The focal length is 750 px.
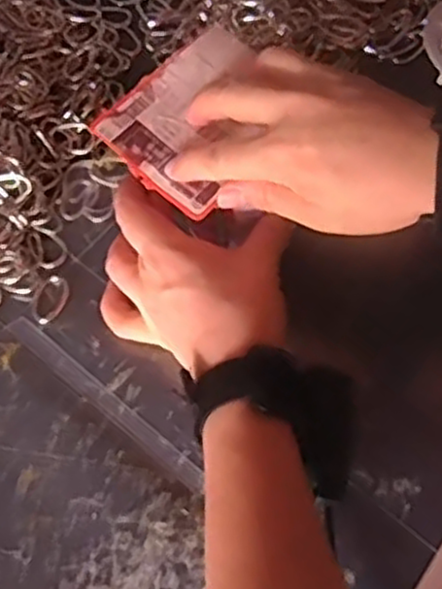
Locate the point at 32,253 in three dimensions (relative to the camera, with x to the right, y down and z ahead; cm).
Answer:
(-11.2, -2.5, 45.8)

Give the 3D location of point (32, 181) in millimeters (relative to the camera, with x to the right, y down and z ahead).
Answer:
(-112, -68, 457)

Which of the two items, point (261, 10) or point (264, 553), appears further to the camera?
point (261, 10)

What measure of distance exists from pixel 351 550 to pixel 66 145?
0.29 meters

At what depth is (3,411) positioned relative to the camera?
1.391ft

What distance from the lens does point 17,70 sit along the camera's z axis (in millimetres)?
486

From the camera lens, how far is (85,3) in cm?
54.0

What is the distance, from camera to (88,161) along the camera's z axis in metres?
0.48

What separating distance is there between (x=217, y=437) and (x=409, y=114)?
164mm

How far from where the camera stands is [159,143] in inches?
15.75

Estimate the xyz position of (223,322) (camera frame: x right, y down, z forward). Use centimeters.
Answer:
(0.2, 1.3, 35.8)

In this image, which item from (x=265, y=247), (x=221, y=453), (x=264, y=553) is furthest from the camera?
(x=265, y=247)

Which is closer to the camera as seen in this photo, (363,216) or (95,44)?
(363,216)

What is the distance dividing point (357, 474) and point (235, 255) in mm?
134

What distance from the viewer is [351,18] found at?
1.647 ft

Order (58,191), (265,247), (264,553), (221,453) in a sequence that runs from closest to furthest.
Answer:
(264,553) → (221,453) → (265,247) → (58,191)

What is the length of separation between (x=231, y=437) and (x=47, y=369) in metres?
0.15

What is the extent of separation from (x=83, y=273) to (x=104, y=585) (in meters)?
0.17

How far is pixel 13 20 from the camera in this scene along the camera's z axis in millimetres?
515

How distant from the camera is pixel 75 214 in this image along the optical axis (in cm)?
46.8

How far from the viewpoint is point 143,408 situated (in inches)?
16.51

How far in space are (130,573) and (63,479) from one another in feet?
0.20

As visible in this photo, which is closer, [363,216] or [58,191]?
[363,216]
